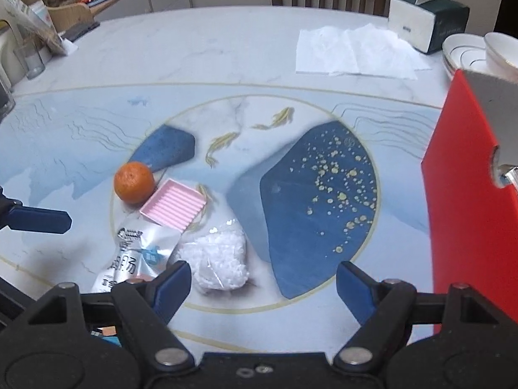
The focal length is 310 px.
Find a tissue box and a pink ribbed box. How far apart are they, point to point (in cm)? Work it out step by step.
Tissue box: pixel (426, 18), depth ≈ 36.9 cm
Pink ribbed box: pixel (173, 205), depth ≈ 26.4 cm
Gap across the image ≈ 42.3 cm
Depth gap = 36.9 - 26.4 = 10.5 cm
Straight-line distance = √(gap across the image² + depth gap²) = √(42.3² + 10.5²) = 43.6 cm
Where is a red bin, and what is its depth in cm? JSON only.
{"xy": [477, 209], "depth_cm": 15.4}
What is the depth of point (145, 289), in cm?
9.7
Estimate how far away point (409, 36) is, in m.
0.42
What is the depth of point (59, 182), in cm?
30.0
